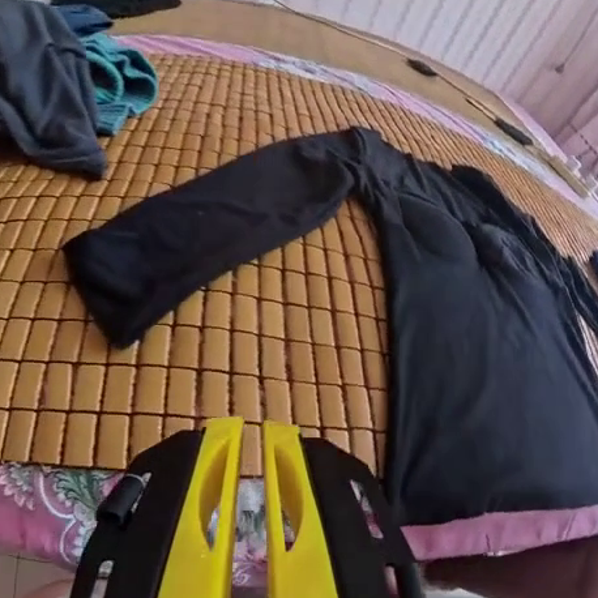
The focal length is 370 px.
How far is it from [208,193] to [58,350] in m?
0.286

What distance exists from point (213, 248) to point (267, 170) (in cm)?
20.2

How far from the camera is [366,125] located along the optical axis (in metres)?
0.851

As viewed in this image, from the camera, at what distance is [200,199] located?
48.3 cm

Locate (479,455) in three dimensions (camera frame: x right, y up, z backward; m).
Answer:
(0.218, -0.167, -0.377)

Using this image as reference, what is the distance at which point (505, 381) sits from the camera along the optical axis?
0.460 metres

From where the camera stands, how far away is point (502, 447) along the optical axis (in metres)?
0.395

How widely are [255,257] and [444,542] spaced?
399 mm

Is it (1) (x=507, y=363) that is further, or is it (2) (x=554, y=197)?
(2) (x=554, y=197)

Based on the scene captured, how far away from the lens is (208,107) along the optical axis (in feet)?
2.247

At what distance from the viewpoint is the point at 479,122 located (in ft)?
4.459

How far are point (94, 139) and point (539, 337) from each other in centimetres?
75.8

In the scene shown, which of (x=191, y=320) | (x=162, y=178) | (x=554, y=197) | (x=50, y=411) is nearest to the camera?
(x=50, y=411)

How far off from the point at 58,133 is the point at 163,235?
268 millimetres

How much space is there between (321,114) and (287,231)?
1.559ft

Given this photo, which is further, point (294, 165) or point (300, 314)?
point (294, 165)

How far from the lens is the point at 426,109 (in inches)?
45.31

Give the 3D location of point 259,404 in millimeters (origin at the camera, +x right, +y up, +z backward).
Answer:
(-37, -97, -331)

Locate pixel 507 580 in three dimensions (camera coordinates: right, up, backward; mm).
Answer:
(498, -575, -581)

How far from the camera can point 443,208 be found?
2.215 ft

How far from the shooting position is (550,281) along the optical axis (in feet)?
2.193

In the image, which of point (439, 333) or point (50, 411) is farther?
point (439, 333)

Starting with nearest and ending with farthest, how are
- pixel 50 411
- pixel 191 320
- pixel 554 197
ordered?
pixel 50 411
pixel 191 320
pixel 554 197
